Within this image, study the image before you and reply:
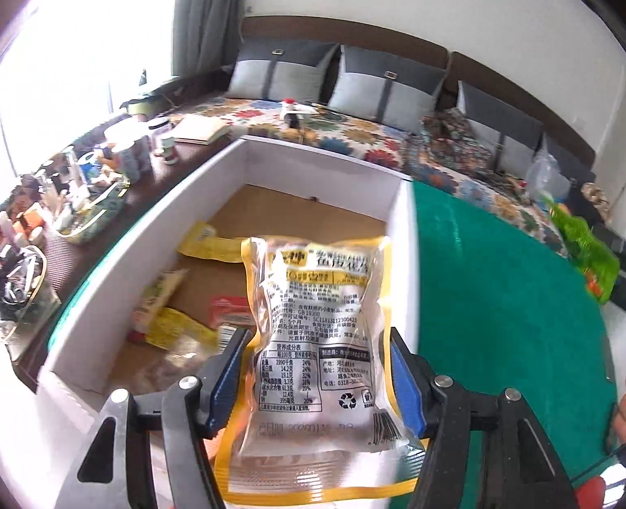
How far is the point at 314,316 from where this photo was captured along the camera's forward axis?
11.8 centimetres

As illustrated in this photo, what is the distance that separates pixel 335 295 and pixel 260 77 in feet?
4.850

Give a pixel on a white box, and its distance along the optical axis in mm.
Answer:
(214, 183), 388 mm

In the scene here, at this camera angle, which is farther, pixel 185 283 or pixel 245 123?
pixel 245 123

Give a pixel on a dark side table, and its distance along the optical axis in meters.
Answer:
(140, 199), 0.562 meters

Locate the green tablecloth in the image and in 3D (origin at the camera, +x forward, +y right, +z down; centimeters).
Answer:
[496,293], at (38.8, 35.2, 7.0)

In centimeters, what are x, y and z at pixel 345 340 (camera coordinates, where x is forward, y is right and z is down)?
(11.3, 1.5, 4.0)

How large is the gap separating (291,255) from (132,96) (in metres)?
1.629

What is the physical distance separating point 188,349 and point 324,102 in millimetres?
1393

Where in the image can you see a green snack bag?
(590, 256)

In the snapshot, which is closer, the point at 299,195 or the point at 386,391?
the point at 386,391

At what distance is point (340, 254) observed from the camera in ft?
0.479

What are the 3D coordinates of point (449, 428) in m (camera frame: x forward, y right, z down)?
(0.051, 0.039, 0.049)

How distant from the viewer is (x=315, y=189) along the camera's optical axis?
47.0 centimetres

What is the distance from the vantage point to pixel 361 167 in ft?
1.357

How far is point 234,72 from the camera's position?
117.6 centimetres

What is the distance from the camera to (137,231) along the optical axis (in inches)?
9.80

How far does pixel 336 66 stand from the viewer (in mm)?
1125

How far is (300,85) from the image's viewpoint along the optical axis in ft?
3.785

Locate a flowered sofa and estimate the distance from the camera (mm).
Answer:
(353, 130), 1020 mm

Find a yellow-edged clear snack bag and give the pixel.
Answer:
(318, 346)

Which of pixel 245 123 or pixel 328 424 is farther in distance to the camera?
pixel 245 123

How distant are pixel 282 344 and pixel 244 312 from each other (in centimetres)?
21.6
